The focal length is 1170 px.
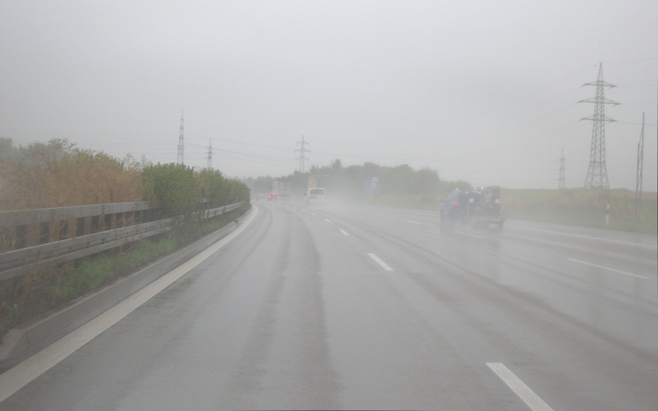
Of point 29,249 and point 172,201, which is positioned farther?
point 172,201

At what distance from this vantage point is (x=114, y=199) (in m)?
20.8

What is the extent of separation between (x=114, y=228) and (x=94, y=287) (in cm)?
550

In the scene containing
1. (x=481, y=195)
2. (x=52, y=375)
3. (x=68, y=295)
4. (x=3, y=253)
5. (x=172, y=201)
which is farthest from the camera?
(x=481, y=195)

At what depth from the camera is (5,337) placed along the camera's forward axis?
35.4 ft

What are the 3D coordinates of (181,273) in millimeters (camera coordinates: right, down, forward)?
(-2559, 1258, 20737)

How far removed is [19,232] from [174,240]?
36.8 ft

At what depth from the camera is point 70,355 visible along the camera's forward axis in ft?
35.2

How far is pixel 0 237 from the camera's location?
12.1m

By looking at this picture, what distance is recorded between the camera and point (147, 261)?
65.4ft

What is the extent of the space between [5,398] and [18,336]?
2.41 meters

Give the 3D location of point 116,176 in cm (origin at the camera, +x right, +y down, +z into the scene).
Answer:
(-441, -53, 2468)

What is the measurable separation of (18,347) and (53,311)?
245 cm

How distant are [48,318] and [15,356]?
2.42 m

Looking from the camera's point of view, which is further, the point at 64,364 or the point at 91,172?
the point at 91,172

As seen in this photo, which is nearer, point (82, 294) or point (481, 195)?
point (82, 294)

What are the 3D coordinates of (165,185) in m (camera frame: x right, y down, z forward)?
(-3.90, -0.38, 28.33)

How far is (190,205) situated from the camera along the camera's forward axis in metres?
28.4

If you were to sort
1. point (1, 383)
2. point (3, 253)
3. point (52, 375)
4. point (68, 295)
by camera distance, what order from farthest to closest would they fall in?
1. point (68, 295)
2. point (3, 253)
3. point (52, 375)
4. point (1, 383)

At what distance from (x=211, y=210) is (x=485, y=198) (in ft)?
54.6

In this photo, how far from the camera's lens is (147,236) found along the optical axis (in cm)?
1896

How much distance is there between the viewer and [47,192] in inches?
605

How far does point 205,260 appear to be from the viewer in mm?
24405
